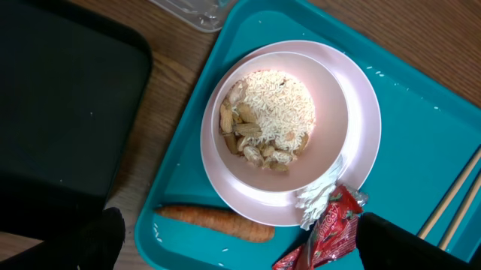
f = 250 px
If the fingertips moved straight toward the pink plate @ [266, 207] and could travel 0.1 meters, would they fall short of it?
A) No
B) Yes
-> B
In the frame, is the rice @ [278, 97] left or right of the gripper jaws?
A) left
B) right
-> B
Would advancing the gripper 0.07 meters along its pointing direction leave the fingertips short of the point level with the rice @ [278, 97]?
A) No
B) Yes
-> B
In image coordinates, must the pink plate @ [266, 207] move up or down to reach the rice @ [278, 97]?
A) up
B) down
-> A
